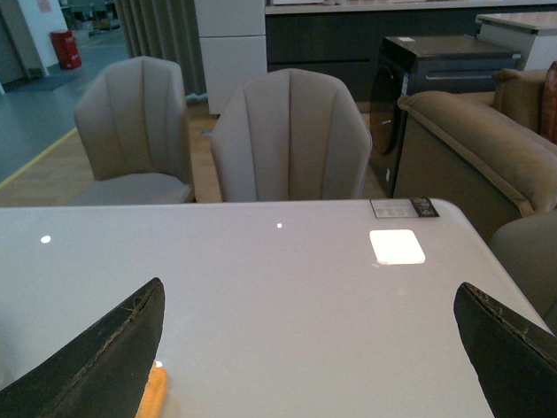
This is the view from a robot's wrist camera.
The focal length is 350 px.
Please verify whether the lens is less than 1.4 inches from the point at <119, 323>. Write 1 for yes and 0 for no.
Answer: 0
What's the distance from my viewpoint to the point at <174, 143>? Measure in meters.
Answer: 1.411 meters
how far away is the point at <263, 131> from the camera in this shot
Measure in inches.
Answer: 41.3 inches
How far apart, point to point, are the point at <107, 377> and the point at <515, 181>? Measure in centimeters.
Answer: 120.1 centimeters
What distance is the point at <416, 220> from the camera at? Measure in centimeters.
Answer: 78.1 centimeters
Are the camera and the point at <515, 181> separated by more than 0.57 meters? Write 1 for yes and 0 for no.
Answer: 1
